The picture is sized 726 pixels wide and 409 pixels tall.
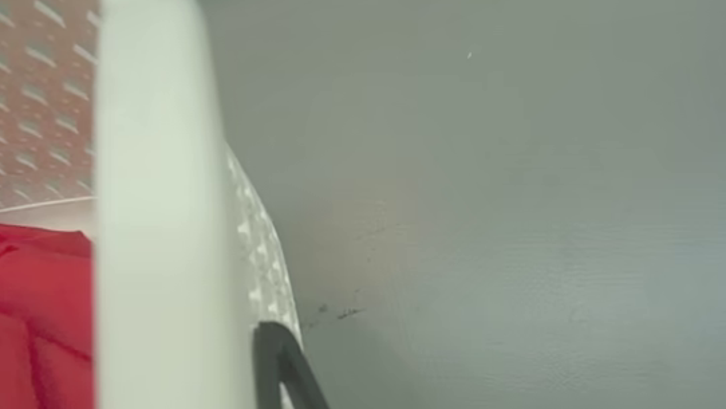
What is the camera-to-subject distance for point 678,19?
1.107ft

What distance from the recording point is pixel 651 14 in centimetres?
33.6

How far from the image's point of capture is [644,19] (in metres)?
0.335

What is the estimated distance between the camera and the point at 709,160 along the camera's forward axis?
1.044ft

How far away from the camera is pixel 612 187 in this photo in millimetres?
314

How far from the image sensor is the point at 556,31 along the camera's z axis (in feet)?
1.080

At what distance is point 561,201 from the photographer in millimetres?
311

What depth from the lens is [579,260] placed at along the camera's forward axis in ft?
1.000
